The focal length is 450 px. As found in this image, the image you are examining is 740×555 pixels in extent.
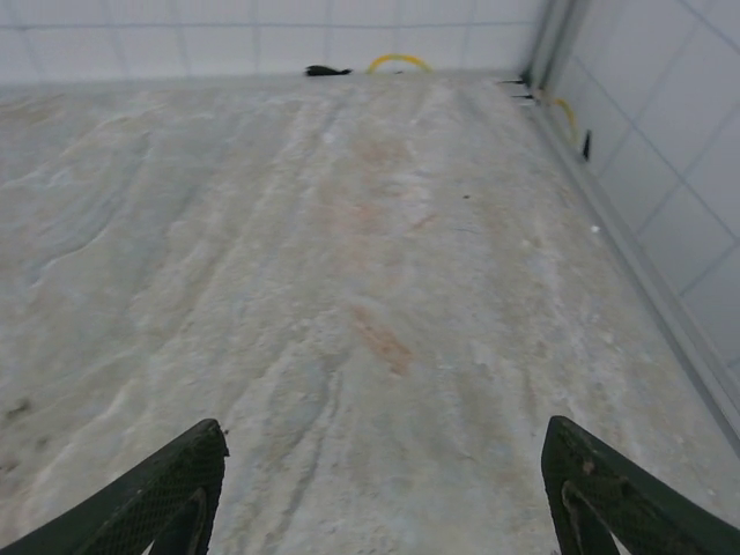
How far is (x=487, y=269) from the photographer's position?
1.054ft

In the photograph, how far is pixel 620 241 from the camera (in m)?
0.37

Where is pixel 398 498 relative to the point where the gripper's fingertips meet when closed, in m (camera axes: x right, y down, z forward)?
(0.010, 0.077, 0.132)

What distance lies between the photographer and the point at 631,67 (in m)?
0.40

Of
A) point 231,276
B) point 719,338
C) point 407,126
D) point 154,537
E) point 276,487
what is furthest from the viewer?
point 407,126

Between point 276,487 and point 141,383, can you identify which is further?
point 141,383

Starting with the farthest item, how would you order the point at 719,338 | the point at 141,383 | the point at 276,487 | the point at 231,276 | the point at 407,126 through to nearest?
the point at 407,126 → the point at 719,338 → the point at 231,276 → the point at 141,383 → the point at 276,487

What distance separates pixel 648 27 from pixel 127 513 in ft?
1.58

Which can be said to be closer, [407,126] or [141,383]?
[141,383]

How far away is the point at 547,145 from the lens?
0.42 meters

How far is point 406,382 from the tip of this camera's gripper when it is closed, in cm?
17.3

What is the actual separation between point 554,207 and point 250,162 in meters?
0.25

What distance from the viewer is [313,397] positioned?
0.840ft

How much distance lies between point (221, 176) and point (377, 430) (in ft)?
0.77

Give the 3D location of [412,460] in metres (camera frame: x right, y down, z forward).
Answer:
(0.020, 0.097, 0.239)

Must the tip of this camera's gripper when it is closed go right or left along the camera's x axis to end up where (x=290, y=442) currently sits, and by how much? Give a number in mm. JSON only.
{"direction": "left", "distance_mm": 47}

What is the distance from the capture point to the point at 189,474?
0.08 meters

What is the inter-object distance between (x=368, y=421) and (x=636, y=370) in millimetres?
171

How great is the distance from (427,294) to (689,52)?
0.914 feet

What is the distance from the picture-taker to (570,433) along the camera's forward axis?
0.08 meters

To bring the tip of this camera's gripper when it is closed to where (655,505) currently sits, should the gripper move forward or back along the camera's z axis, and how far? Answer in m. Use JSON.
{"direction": "back", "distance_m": 0.035}

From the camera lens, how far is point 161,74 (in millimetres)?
468

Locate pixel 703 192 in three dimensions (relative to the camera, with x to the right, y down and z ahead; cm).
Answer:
(25.3, -6.6, 34.3)

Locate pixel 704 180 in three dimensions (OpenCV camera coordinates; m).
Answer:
(0.252, -0.074, 0.341)

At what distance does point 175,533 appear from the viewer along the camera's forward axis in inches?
3.17

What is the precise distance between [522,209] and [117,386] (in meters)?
0.31
